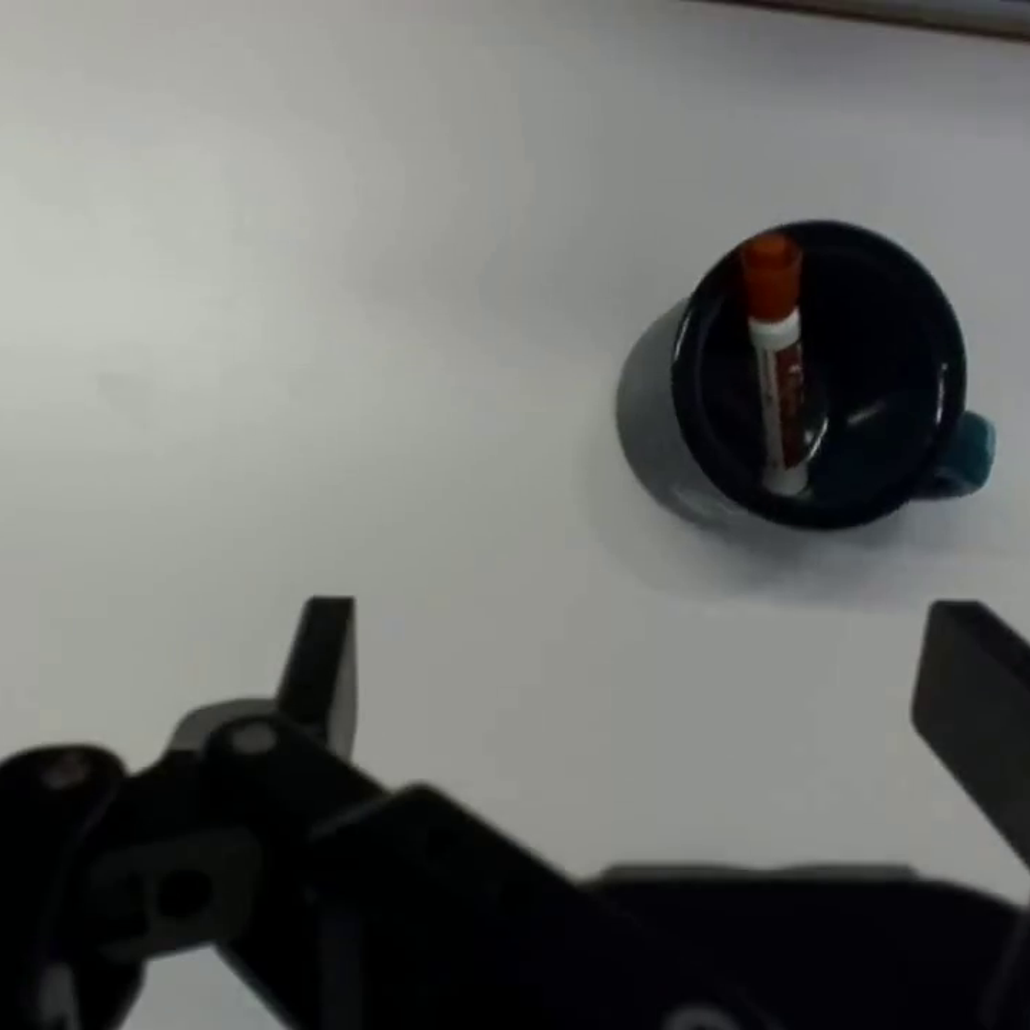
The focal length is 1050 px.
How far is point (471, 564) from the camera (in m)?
0.430
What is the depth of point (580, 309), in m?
0.438
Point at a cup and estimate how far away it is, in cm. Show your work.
Pixel: (894, 434)
Opposite edges: (620, 431), (960, 336)
Span in pixels = √((960 − 620)² + (431 − 336)²) = 353 px
True span ≈ 12.4 cm
Distance = focal length × true span / span in pixels = 1050 × 12.4 / 353 = 36.9 cm
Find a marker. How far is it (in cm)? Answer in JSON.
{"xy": [767, 252], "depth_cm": 33.4}
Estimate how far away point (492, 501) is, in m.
0.432
